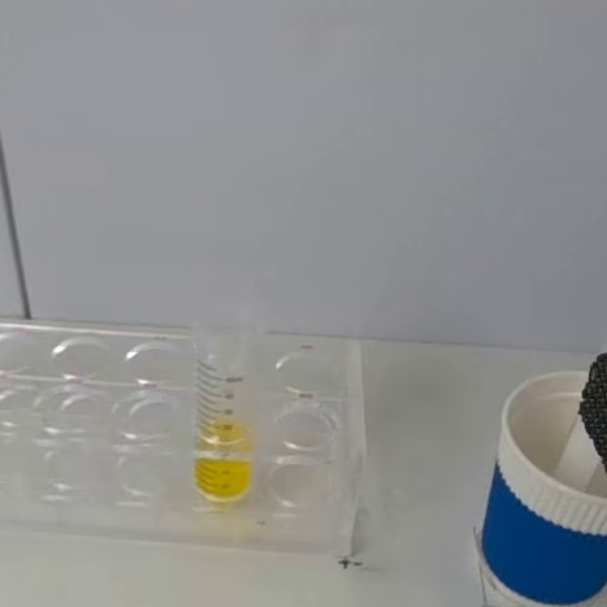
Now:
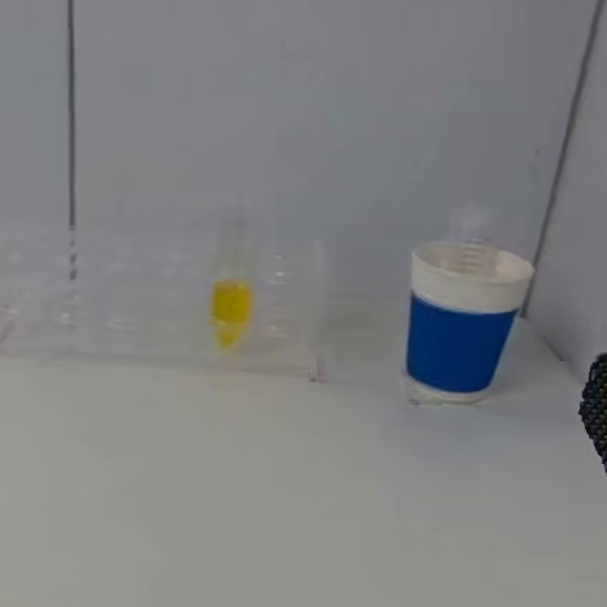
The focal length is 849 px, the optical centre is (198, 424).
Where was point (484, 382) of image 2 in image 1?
[584, 595]
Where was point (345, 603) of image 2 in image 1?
out of view
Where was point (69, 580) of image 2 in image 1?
out of view
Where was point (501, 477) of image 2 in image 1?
out of view
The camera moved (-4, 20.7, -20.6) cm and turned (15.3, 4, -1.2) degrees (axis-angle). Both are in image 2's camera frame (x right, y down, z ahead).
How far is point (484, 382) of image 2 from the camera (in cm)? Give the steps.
In image 1: (584, 595)
Lens distortion: small
Corrected for the turn = (584, 595) rotated by (-15.3, -4, 1.2) degrees = (541, 850)
Parallax in y = 850 - 382 = 468 px
Pixels from centre = 850 - 424 = 426 px
Depth = (focal length * move down - pixels from centre * move ahead) / parallax = (849 * 20.7 - 426 * (-20.6)) / 468 = (17574.3 - (-8775.6)) / 468 = 26349.9 / 468 = 56.3 cm
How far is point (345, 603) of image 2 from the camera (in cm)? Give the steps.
In image 1: out of view, so can't triangulate
Depth: about 38.0 cm
